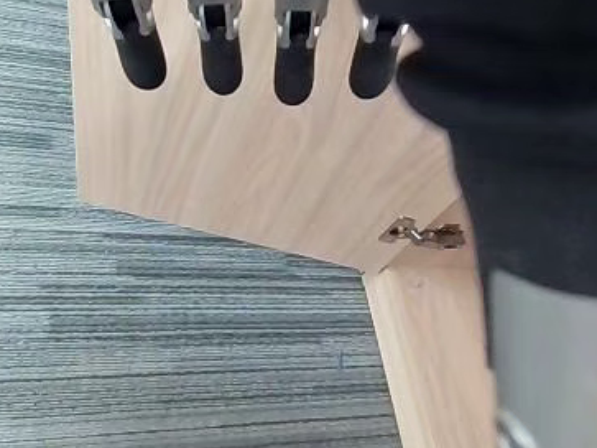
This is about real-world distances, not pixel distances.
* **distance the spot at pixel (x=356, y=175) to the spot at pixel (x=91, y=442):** 37.6 centimeters.
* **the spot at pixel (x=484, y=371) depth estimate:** 64.4 centimeters.
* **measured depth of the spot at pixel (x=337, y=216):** 56.6 centimeters.
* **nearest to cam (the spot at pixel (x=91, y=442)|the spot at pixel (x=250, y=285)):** The spot at pixel (x=91, y=442).
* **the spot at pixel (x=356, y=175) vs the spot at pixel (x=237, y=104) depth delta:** 7.8 centimeters.
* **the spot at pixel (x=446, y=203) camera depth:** 53.7 centimeters.
